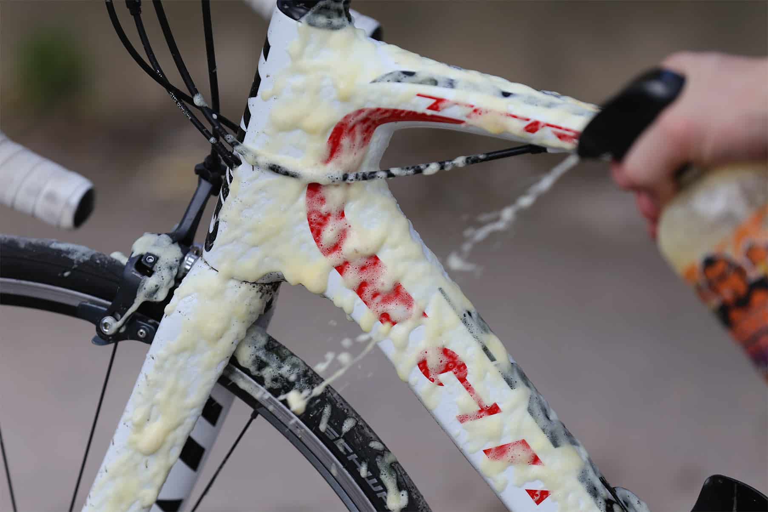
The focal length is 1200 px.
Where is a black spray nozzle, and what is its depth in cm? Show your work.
Pixel: (629, 114)
Endpoints: (581, 157), (676, 73)
Span in pixels = sqrt((676 - 581)**2 + (157 - 73)**2) = 127 px
True span ~ 8.5 cm
Distance from the camera = focal length * true span / span in pixels = 1200 * 8.5 / 127 = 80.3 cm
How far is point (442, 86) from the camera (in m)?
0.93
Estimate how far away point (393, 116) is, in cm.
94.9
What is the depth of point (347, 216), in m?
0.99
